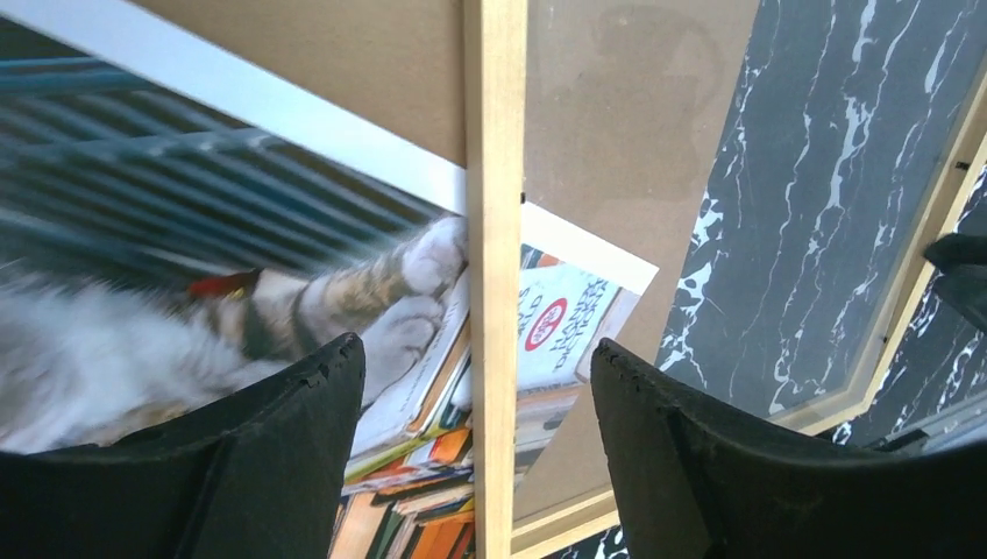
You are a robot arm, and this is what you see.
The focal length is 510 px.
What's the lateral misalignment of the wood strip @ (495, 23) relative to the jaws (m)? right 0.006 metres
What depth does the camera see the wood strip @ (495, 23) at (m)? ~0.158 metres
